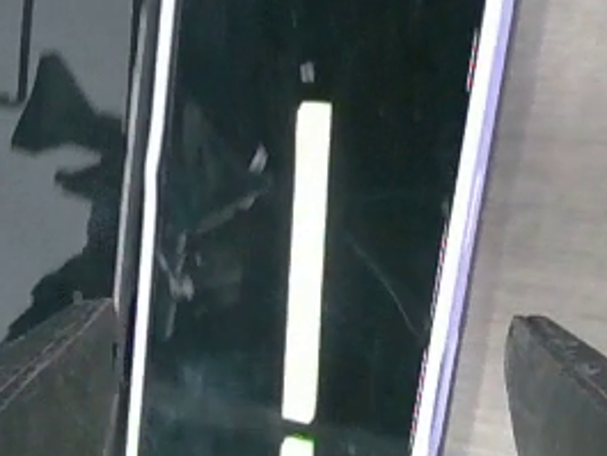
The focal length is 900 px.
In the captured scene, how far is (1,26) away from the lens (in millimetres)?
216

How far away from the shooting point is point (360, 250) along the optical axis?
186 mm

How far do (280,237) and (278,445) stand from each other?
48 millimetres

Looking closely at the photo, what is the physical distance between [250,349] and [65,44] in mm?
82

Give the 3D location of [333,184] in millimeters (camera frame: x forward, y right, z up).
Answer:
(186, 6, 9)

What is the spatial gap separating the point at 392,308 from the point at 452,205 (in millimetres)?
25

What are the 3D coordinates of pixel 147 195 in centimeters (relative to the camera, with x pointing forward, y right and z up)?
(20.7, -3.6, 0.7)

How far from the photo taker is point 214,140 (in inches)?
7.75

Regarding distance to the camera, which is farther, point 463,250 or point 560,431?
point 463,250

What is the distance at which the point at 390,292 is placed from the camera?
185mm

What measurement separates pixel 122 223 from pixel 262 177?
0.128ft

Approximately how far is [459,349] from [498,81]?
5.7 cm

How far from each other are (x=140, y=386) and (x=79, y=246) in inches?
1.46

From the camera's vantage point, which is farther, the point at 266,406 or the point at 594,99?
the point at 266,406

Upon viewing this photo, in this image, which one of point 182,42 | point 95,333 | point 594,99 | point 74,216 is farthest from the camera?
point 74,216

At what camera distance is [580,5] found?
0.170 m

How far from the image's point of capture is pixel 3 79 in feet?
0.717

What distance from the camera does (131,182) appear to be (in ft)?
0.682

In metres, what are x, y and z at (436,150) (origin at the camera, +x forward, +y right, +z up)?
(0.175, 0.026, 0.015)

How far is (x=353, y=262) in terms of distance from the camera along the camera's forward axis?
187mm

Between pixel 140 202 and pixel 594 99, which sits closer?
pixel 594 99

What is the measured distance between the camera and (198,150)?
199mm

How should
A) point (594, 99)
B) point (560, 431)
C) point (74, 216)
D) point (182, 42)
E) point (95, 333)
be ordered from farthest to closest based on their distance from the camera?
1. point (74, 216)
2. point (182, 42)
3. point (594, 99)
4. point (95, 333)
5. point (560, 431)
